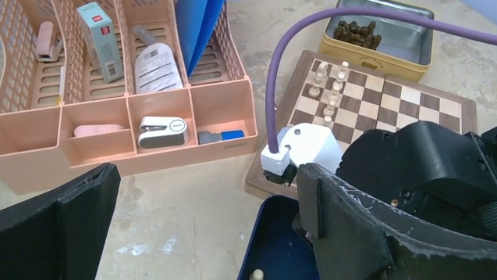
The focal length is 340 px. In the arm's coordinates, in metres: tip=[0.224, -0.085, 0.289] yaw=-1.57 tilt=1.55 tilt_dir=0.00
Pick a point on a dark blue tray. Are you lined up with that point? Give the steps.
Dark blue tray: pixel (278, 254)
Where the gripper would land if lowered vertically: below the picture
Gap right in the picture ≈ 0.074 m
Gap up in the picture ≈ 0.055 m
Picture right, in the arm's axes = (cos(yaw), sin(yaw)) = (cos(-1.57), sin(-1.57)) = (0.001, -1.000)
Picture up, in the arm's axes = (-sin(yaw), cos(yaw)) = (1.000, 0.001)
Move = gap right * picture right + gap up * picture up = 0.074 * (0.001, -1.000) + 0.055 * (1.000, 0.001) = (0.055, -0.074) m
Target = tip + move = (0.224, -0.085) + (0.055, -0.074) = (0.279, -0.159) m
Distance to move = sqrt(0.055^2 + (-0.074)^2) = 0.092 m
Lined up (within 0.02 m)? 0.092 >= 0.02, so no
